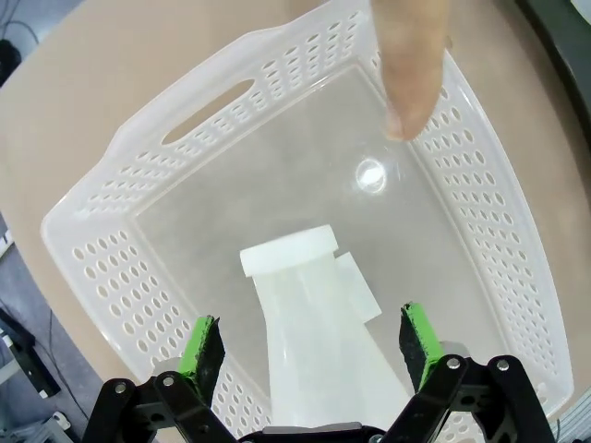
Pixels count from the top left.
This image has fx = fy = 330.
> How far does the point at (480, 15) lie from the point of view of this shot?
The depth is 189 millimeters.
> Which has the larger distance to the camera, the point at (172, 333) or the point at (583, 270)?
That would be the point at (583, 270).
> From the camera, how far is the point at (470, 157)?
Looks like 151 millimeters.
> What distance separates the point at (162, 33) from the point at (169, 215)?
~127 millimeters
